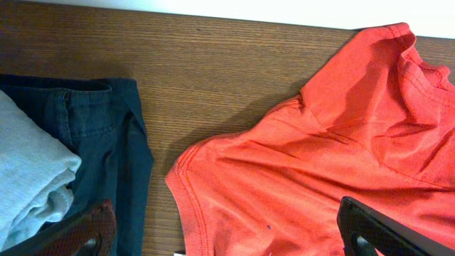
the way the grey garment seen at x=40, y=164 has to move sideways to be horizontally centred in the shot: right.
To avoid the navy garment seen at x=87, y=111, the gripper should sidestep right.
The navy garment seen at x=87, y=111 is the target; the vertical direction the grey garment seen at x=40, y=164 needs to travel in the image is up.
